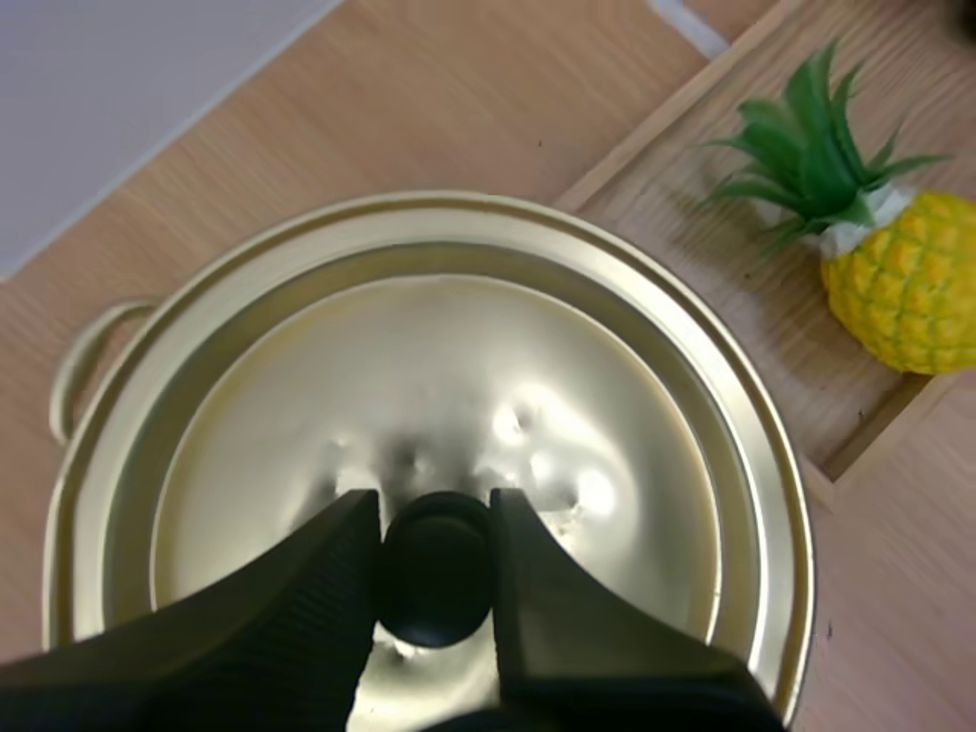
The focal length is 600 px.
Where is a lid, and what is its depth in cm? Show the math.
Location: (407, 343)
Edge pixels: (93, 402), (796, 472)
Size in the image = √((796 − 93)² + (472 − 402)²) = 706 px
Actual size ≈ 16.2 cm
Distance = focal length × actual size / size in the image = 600 × 16.2 / 706 = 13.8 cm
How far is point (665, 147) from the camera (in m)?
0.259
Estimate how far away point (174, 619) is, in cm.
7.0
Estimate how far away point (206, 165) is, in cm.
26.5
